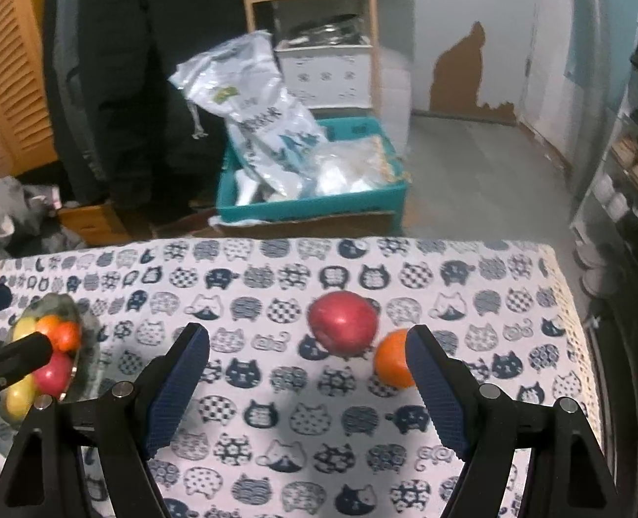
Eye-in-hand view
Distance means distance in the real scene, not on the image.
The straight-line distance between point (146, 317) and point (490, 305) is 44.9 cm.
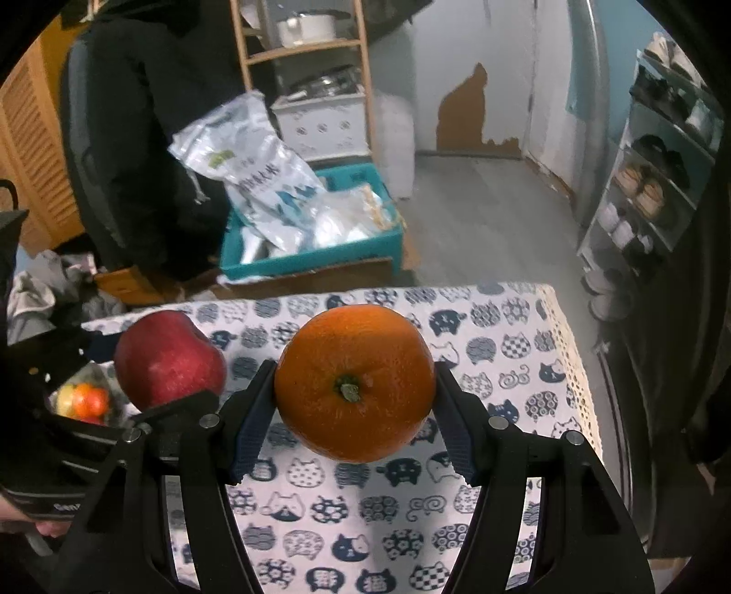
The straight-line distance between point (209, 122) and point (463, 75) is 132.3 cm.
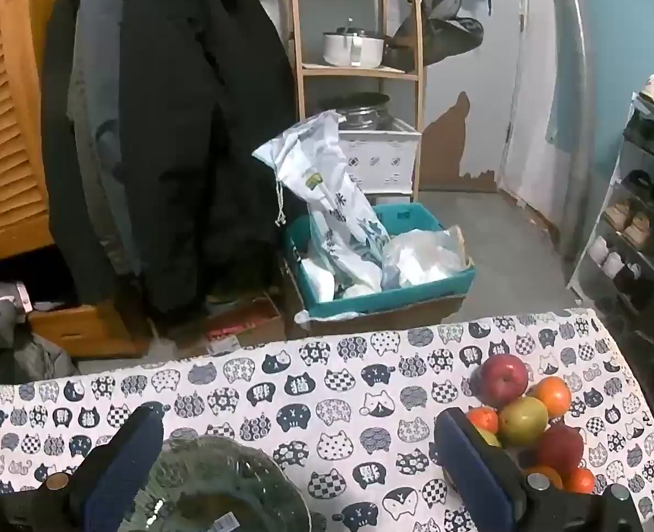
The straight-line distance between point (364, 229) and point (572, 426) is 52.1 cm.
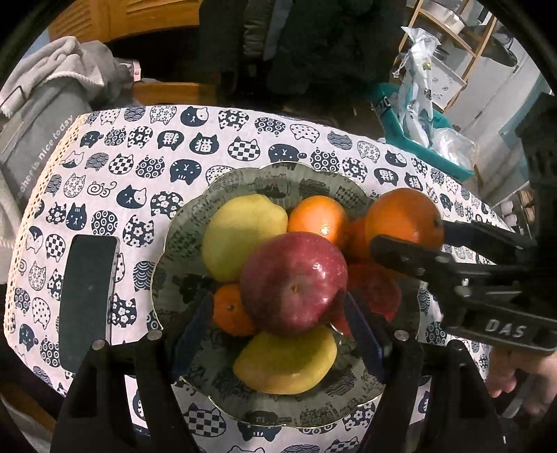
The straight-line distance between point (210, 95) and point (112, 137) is 43.6 cm.
